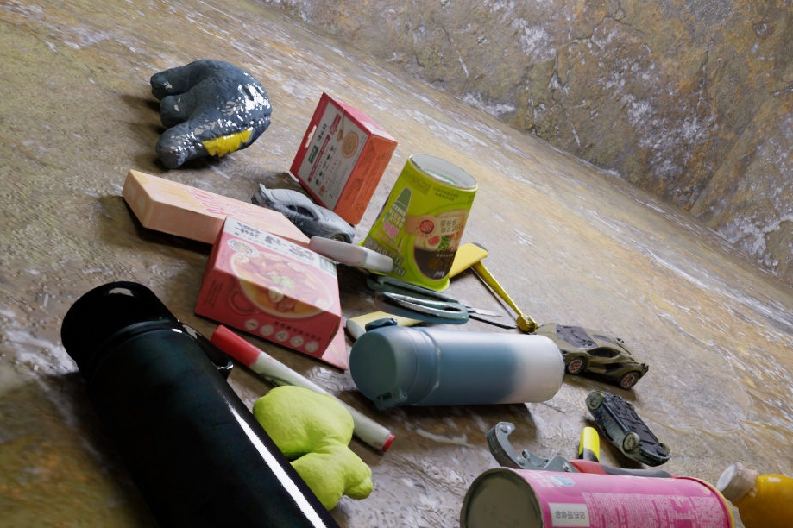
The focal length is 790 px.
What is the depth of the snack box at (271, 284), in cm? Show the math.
Edges: (196, 301), (348, 358)
Actual size across the view ~ 13.1 cm
Size in pixels = sqrt((348 - 196)**2 + (358 - 301)**2) = 162 px
Distance = focal length * actual size / size in pixels = 790 * 13.1 / 162 = 63.9 cm
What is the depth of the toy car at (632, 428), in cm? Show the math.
Edges: (594, 390), (656, 466)
Actual size across the view ~ 9.4 cm
Size in pixels = sqrt((656 - 594)**2 + (466 - 390)**2) = 98 px
Distance = focal length * actual size / size in pixels = 790 * 9.4 / 98 = 75.8 cm
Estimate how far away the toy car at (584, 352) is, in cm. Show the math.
Edges: (534, 333), (647, 365)
Actual size across the view ~ 13.6 cm
Size in pixels = sqrt((647 - 534)**2 + (365 - 333)**2) = 117 px
Distance = focal length * actual size / size in pixels = 790 * 13.6 / 117 = 91.8 cm
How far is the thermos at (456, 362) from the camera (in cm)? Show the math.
Edges: (349, 366), (564, 366)
Actual size across the view ~ 17.8 cm
Size in pixels = 564 - 349 = 215 px
Distance = focal length * actual size / size in pixels = 790 * 17.8 / 215 = 65.4 cm
